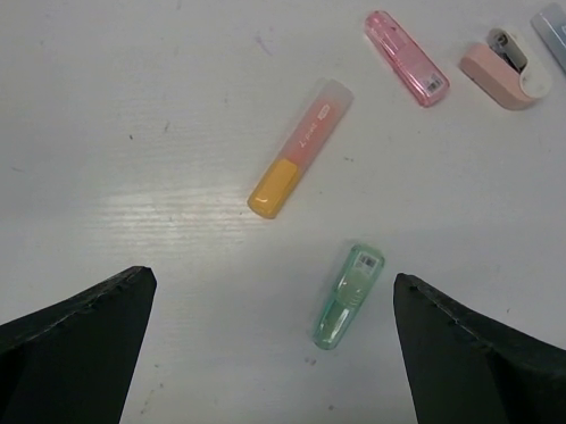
Prompt: What's the straight distance from the surface at (x=51, y=106) over to the surface at (x=513, y=74)?
Response: Measured point to point, the surface at (x=51, y=106) and the surface at (x=513, y=74) are 35.3 centimeters apart.

Prompt: Between the surface at (x=169, y=200) and the surface at (x=450, y=90), how far is it?
Response: Going straight from the surface at (x=450, y=90) to the surface at (x=169, y=200) covers 23.9 centimeters.

Prompt: How far is it from the surface at (x=215, y=355) over to the surface at (x=325, y=292)?
Response: Going straight from the surface at (x=215, y=355) to the surface at (x=325, y=292) covers 9.7 centimeters.

